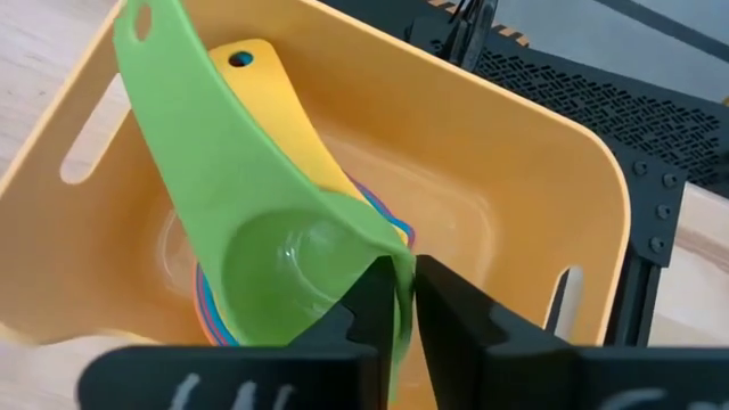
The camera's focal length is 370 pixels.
Estimate, in the real 3D scene, the distance from the surface at 547,30 to the surface at 428,247. Measure in centimetres.
=> 133.6 centimeters
What depth would a depth sensor at the camera report for the surface at 547,30? Measure in centimetres.
=> 123.5 centimeters
Give an estimate of the distance between the surface at 437,297 and the surface at 662,37. Measure in centimetres.
=> 173.4 centimeters
How far is the surface at 444,268 from me, looking through this camera? Measure in centimetres.
=> 9.6 centimeters
what is distance of the surface at 350,74 to the camera
Measure in centimetres.
=> 15.6 centimeters
Of the surface at 437,297 and the surface at 428,247, which lies nearer to the camera?
=> The surface at 437,297
How far does the surface at 158,279 lie from the point of view of this shot? Measure in centimetres.
=> 18.4 centimeters
